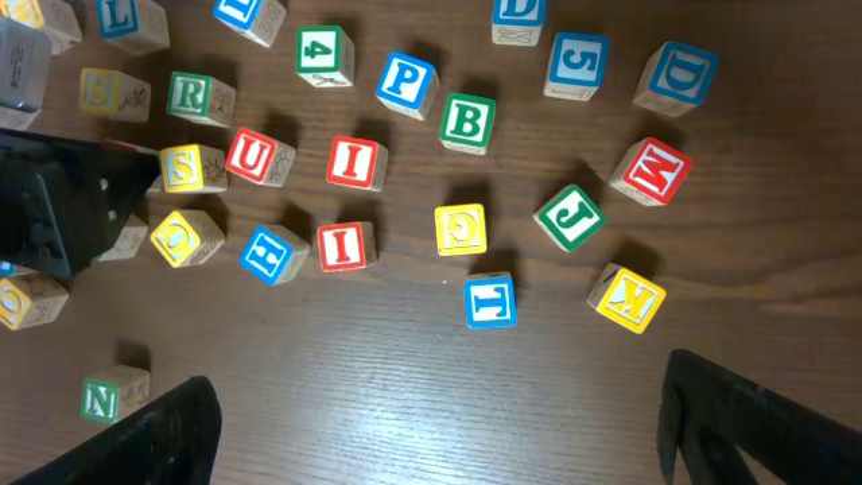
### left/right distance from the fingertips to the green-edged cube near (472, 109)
26 mm right

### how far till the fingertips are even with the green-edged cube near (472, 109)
203 mm

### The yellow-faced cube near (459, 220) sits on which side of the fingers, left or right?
right

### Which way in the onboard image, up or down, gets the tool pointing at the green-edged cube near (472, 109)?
up

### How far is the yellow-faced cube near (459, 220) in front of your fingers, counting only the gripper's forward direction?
179 mm

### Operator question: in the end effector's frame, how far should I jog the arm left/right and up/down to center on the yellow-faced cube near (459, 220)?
19 mm right; 30 mm down

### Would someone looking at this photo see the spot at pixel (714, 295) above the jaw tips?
yes

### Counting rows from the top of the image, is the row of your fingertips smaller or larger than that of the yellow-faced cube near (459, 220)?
larger

